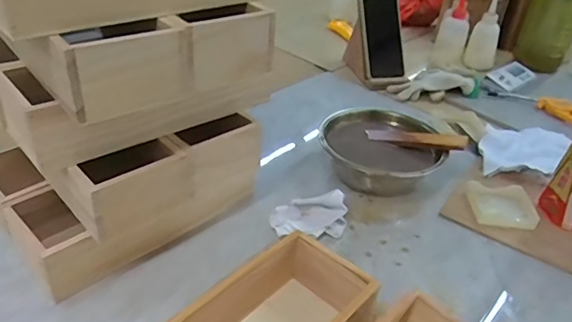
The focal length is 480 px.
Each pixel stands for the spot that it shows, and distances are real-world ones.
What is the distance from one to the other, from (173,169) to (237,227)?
0.512 ft

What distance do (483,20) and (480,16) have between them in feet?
0.137

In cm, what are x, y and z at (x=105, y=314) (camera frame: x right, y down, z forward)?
(-17.7, 15.2, 47.3)

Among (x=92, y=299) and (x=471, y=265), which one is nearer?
(x=92, y=299)

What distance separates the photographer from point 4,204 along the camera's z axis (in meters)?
0.495

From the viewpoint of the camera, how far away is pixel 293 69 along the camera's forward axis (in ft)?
3.362

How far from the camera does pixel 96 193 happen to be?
42.3 centimetres

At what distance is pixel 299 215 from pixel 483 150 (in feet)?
1.145

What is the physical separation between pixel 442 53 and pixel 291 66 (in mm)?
360

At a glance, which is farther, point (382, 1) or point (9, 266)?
point (382, 1)

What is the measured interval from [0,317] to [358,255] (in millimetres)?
372

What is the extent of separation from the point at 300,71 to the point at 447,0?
43.9 centimetres

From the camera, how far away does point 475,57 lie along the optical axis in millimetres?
1106

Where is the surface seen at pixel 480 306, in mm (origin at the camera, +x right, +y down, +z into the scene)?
(211, 157, 519)

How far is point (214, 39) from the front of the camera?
43.3 centimetres

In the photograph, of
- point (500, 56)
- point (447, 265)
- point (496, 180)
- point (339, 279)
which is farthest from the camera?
point (500, 56)

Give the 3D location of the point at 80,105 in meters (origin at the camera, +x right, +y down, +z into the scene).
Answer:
(-0.160, -0.043, 0.374)

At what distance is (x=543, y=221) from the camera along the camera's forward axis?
623mm

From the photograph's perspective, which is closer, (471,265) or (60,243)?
(60,243)

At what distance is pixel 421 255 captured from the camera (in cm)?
56.8

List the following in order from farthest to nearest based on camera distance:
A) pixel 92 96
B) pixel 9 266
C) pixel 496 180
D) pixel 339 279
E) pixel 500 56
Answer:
pixel 500 56, pixel 496 180, pixel 9 266, pixel 339 279, pixel 92 96

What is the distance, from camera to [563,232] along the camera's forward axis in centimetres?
61.6

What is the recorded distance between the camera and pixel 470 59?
111.6 cm
